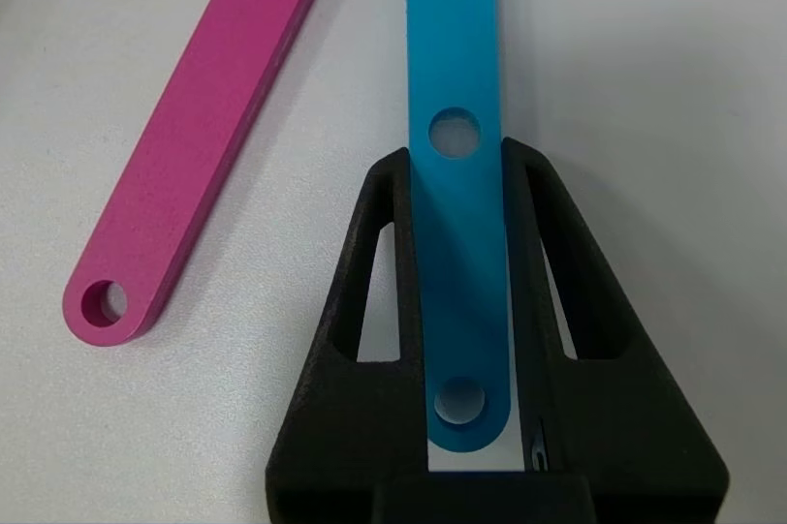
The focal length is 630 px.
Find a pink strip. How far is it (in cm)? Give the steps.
Position in the image: (154, 216)
Edge pixels: (178, 62), (261, 102)
Size in the image = sqrt((261 - 178)^2 + (102 - 62)^2) = 92 px
Physical size: about 1.9 cm
Depth = focal length * physical size / size in the image = 630 * 1.9 / 92 = 13.0 cm
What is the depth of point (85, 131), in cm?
13.6
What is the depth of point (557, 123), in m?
0.132
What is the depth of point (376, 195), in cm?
11.8
